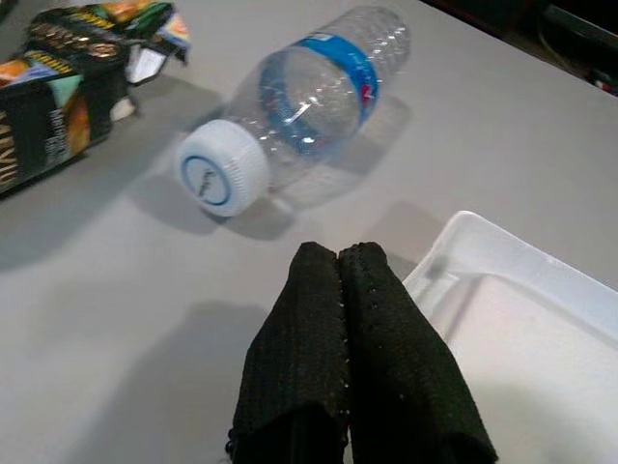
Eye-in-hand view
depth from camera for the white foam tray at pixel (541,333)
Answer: 16.3 centimeters
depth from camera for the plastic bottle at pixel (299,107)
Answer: 16.2 centimeters
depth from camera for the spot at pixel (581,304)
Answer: 16.9 centimeters
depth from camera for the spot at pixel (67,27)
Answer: 15.7 centimeters
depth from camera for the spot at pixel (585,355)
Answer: 15.9 centimeters
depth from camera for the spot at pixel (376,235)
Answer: 17.9 centimeters
